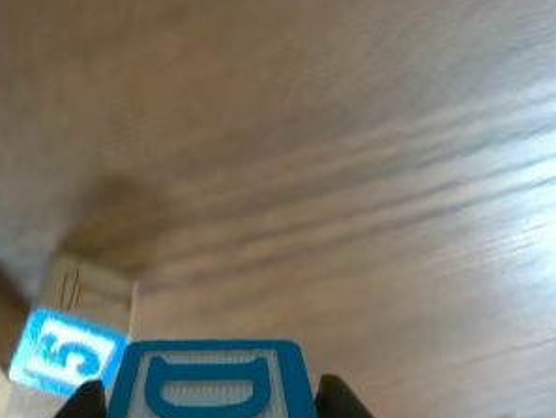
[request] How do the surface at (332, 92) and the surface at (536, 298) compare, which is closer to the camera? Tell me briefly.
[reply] The surface at (332, 92) is the nearer one.
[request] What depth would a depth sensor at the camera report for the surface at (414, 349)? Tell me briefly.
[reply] Roughly 0.234 m.
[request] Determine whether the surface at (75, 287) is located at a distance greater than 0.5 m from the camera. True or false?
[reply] false
